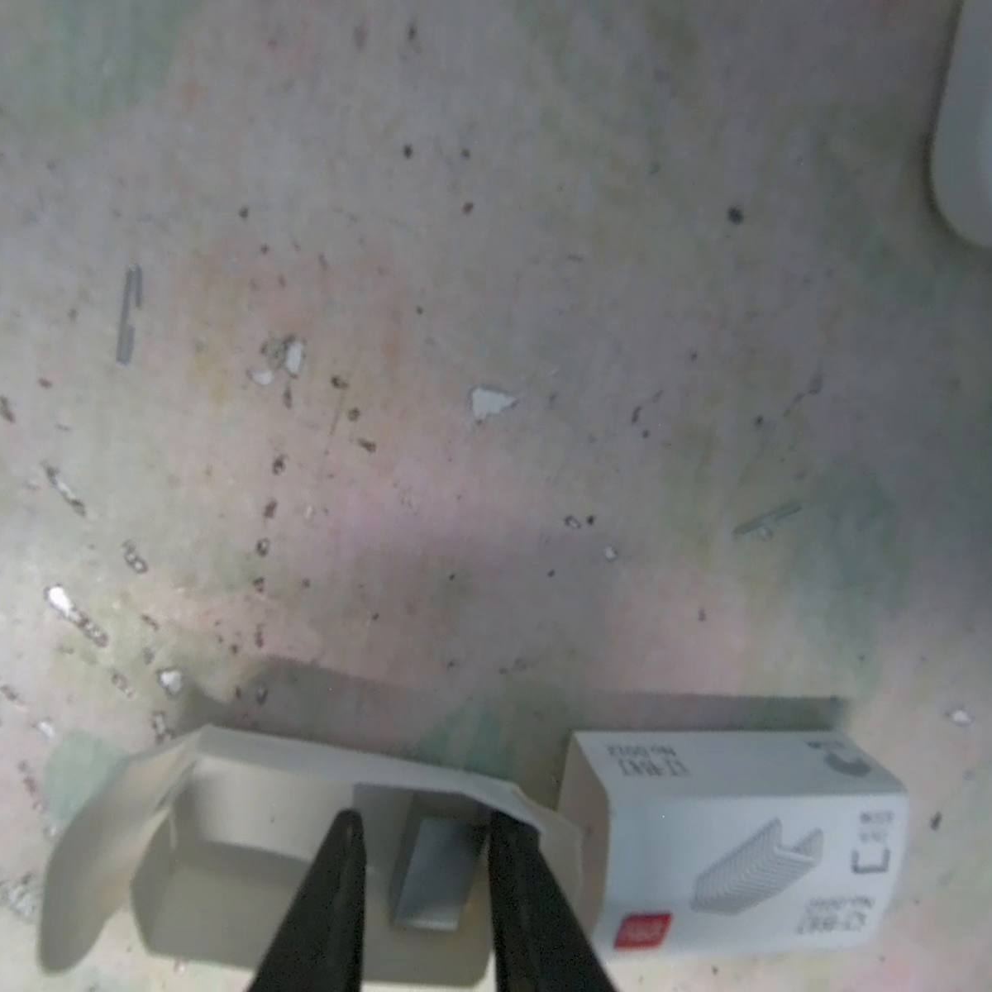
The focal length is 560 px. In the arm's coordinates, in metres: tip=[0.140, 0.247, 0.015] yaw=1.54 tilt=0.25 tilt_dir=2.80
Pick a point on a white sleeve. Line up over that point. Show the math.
White sleeve: pixel (729, 841)
Spot straight below the gripper: (414, 838)
Error right in the picture ≈ 0.049 m
Error up in the picture ≈ 0.005 m
Picture right, in the arm's axes = (cos(yaw), sin(yaw)) = (cos(1.54), sin(1.54)) = (0.031, 1.000)
Picture up, in the arm's axes = (-sin(yaw), cos(yaw)) = (-1.000, 0.031)
Move = error right × picture right + error up × picture up = 0.049 × (0.031, 1.000) + 0.005 × (-1.000, 0.031) = (-0.003, 0.049) m
Target = tip + move = (0.140, 0.247) + (-0.003, 0.049) = (0.137, 0.296) m
Length of the move = √((-0.003)² + 0.049²) = 0.049 m
Lined up before moving (within 0.02 m)? 0.049 ≥ 0.02, so no
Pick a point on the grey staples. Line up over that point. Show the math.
Grey staples: pixel (432, 872)
Spot straight below the gripper: (414, 838)
Error right in the picture ≈ 0.003 m
Error up in the picture ≈ -0.001 m
Picture right, in the arm's axes = (cos(yaw), sin(yaw)) = (cos(1.54), sin(1.54)) = (0.031, 1.000)
Picture up, in the arm's axes = (-sin(yaw), cos(yaw)) = (-1.000, 0.031)
Move = error right × picture right + error up × picture up = 0.003 × (0.031, 1.000) + (-0.001) × (-1.000, 0.031) = (0.001, 0.003) m
Target = tip + move = (0.140, 0.247) + (0.001, 0.003) = (0.141, 0.250) m
Length of the move = √(0.001² + 0.003²) = 0.003 m
Lined up before moving (within 0.02 m)? 0.003 < 0.02, so yes
